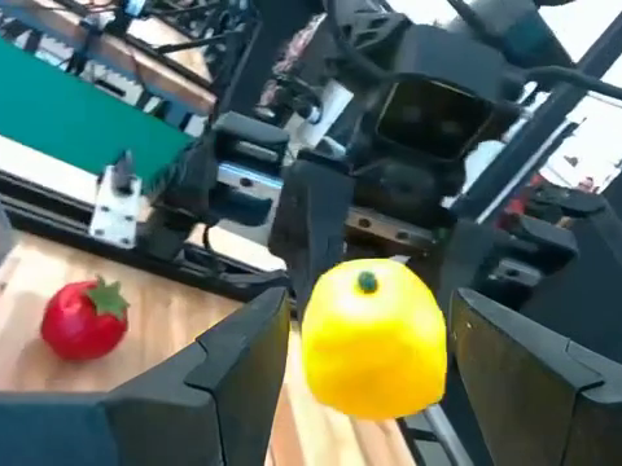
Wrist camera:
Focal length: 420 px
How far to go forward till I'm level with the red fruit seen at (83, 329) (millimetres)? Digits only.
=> 203
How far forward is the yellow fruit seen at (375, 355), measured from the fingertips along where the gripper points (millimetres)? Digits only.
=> 7
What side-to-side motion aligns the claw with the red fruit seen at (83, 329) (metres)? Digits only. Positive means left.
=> +0.221
